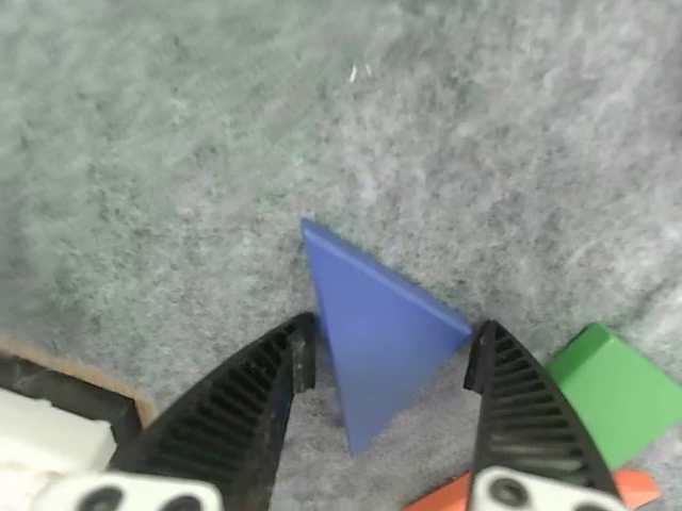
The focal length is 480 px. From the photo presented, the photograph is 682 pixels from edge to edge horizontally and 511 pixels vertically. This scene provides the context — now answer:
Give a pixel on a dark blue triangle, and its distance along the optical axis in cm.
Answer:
[373, 325], 10.9 cm

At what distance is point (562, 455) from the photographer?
0.268ft

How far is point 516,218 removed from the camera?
0.353 feet

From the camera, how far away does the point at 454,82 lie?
0.10 meters

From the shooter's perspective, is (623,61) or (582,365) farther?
(582,365)

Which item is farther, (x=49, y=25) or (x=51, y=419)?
(x=51, y=419)

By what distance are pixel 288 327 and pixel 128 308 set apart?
0.04m

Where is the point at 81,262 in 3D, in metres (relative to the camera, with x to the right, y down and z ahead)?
(-0.061, 0.001, 0.108)

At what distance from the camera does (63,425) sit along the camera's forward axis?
0.387ft

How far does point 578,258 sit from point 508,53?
4.9cm

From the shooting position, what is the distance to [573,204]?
107 millimetres

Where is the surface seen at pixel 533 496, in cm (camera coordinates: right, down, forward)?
(2.6, 3.5, 7.1)

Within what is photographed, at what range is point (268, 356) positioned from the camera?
104mm

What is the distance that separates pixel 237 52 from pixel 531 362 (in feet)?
0.28

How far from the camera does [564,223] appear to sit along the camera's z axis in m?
0.11

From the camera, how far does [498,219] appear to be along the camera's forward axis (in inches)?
4.24

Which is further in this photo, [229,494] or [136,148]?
[136,148]

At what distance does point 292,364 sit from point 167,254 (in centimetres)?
3.7
